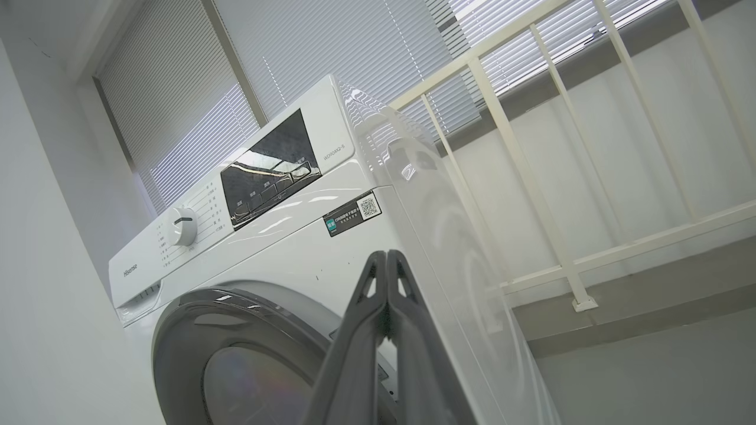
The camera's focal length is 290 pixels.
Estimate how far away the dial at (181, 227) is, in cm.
40.8
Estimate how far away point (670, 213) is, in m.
0.90
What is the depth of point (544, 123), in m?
1.00
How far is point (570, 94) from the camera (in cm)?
92.8
